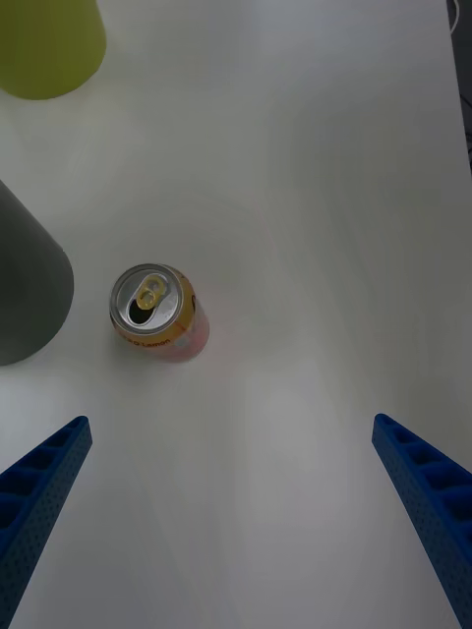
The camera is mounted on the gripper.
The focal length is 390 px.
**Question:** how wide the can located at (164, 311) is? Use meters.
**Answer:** roughly 0.061 m

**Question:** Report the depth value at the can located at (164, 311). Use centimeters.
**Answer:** Its depth is about 27.8 cm.

